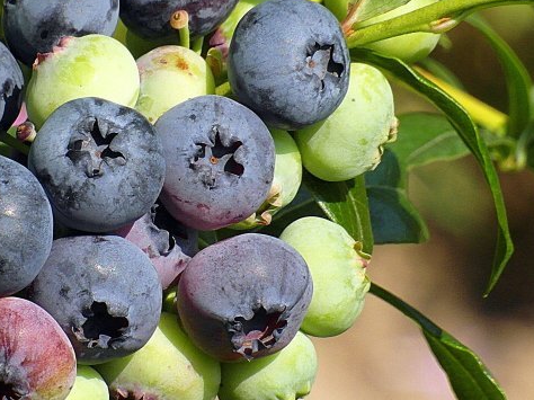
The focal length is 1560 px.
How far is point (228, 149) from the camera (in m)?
0.165
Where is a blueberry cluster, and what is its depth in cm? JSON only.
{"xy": [122, 187], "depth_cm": 16.0}
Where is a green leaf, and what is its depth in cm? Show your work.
Position in the image: (466, 136)
Opposite edges: (363, 49), (513, 250)
Span in pixels = sqrt((513 - 363)^2 + (250 - 49)^2) = 251 px
True span: about 2.8 cm
Depth = focal length * true span / span in pixels = 1560 * 2.8 / 251 = 17.4 cm
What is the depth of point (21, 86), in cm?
17.7
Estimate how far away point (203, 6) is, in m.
0.177
